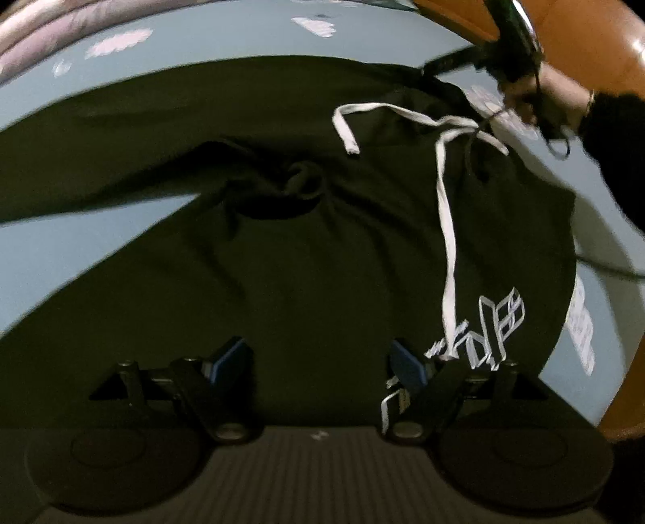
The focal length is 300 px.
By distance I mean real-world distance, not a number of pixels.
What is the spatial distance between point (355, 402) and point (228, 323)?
9.0cm

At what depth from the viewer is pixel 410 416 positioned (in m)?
0.07

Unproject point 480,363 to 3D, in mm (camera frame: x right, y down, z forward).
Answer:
(115, 64, 185)

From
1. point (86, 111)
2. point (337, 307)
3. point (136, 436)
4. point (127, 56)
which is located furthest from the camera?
point (127, 56)

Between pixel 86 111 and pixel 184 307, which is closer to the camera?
pixel 184 307

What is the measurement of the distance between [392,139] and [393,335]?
0.18 m

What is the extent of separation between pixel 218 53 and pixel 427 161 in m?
0.35

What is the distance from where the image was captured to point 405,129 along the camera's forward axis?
0.27m

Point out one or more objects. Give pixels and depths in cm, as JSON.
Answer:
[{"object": "hoodie", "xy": [282, 250], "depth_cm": 20.5}]

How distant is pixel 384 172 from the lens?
24.1 cm

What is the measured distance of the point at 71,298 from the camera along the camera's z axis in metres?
0.16

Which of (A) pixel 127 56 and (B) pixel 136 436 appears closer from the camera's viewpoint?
(B) pixel 136 436

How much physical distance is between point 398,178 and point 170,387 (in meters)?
0.23

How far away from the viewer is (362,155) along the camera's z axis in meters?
0.24

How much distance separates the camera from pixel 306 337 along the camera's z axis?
180 mm

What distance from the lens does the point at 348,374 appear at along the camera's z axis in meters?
0.17

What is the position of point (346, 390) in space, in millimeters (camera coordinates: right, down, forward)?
(17, 69, 168)

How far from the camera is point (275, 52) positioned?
1.167 feet
